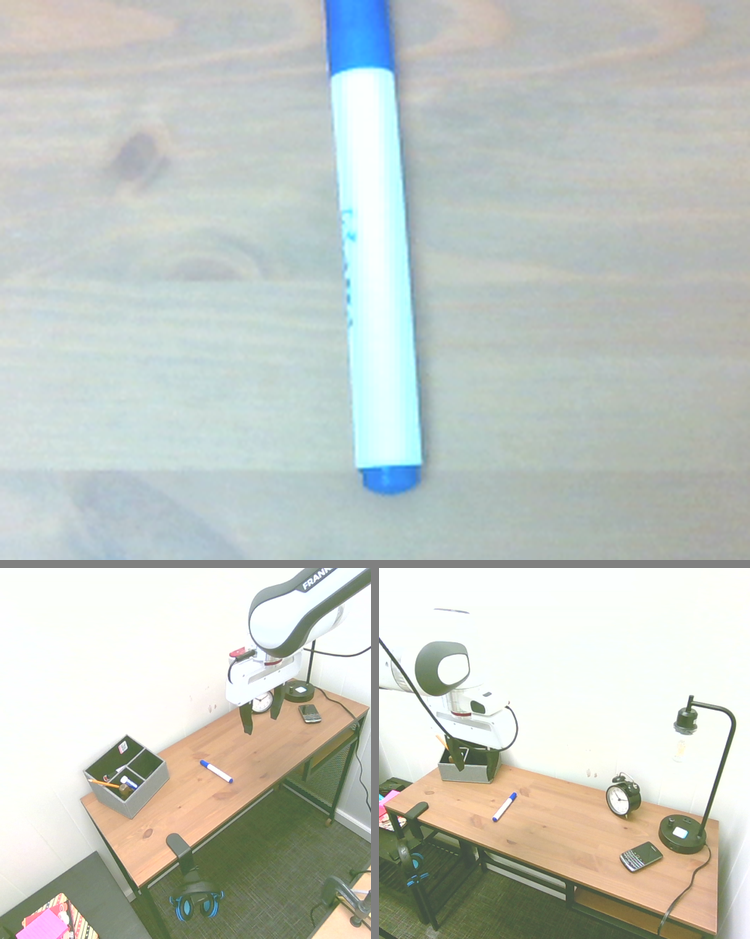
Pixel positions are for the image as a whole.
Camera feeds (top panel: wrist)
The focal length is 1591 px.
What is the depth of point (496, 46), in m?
0.385
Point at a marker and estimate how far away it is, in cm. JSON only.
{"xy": [369, 203], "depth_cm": 36.9}
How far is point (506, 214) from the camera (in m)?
0.383
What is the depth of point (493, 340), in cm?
38.2
